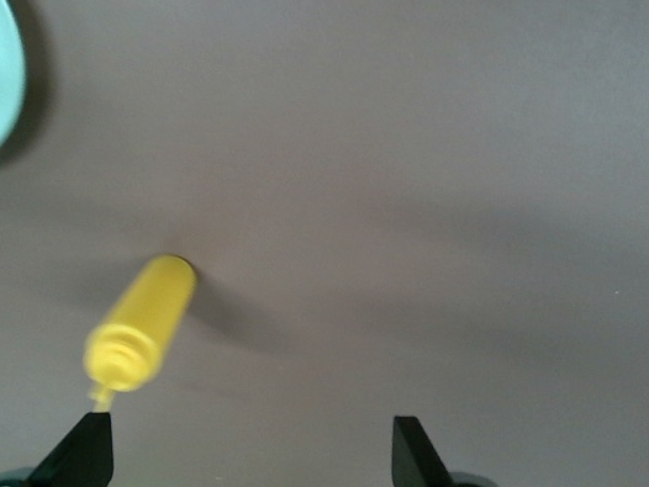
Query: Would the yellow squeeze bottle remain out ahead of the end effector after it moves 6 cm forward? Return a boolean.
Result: true
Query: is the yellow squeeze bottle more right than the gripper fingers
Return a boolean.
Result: false
